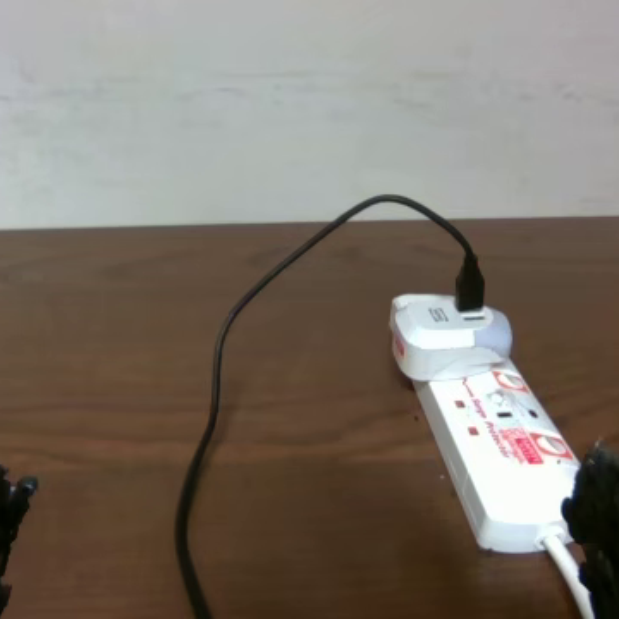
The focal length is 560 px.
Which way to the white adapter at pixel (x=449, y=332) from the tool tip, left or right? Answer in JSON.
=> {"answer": "right"}
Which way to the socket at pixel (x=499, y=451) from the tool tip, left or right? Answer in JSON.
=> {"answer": "right"}
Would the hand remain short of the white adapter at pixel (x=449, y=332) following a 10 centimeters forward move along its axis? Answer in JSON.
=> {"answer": true}
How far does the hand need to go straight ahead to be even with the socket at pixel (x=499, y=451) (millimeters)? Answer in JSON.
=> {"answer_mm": 166}
